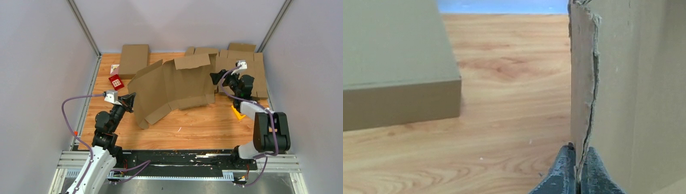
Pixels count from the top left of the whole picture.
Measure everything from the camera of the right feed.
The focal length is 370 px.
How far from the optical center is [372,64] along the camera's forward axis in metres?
0.432

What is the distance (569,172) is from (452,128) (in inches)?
14.14

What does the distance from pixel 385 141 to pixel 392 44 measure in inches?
4.40

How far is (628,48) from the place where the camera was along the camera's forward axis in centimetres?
29.4

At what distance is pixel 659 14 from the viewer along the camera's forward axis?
30.0cm

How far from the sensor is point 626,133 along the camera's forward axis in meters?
0.327

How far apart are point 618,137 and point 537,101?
20.5 cm

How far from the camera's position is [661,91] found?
33.9 cm

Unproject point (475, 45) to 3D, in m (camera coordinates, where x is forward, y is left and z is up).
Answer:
(0.592, 0.056, 0.078)

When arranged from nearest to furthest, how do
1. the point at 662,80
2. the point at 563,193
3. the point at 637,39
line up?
the point at 563,193
the point at 637,39
the point at 662,80

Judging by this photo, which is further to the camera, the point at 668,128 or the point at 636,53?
the point at 668,128

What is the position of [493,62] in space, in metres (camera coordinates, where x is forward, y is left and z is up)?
(0.565, 0.028, 0.050)

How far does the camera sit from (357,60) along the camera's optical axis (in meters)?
0.431

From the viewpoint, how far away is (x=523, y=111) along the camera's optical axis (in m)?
0.495

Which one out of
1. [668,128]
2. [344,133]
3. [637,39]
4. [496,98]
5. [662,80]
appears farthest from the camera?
[496,98]

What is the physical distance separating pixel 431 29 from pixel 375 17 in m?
0.067

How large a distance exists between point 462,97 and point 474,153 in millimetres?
94

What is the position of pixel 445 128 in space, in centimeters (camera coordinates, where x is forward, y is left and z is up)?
(45.6, 7.8, -3.8)

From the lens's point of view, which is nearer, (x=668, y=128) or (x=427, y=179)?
(x=668, y=128)

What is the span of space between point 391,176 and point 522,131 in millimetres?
153

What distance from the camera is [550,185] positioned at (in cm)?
10.0

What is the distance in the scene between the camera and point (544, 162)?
43.6cm

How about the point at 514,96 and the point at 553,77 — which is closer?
the point at 514,96
